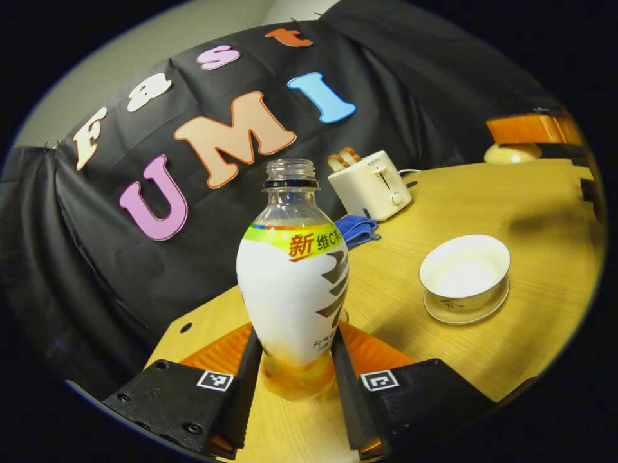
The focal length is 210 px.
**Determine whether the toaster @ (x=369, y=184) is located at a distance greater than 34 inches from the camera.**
nope

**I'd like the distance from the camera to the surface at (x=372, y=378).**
roughly 6.1 centimeters

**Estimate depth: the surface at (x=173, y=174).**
roughly 58.4 centimeters

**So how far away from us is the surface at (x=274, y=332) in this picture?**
roughly 9.3 centimeters

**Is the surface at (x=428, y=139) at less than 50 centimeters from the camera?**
nope

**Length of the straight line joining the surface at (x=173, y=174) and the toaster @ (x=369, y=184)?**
roughly 63.5 centimeters

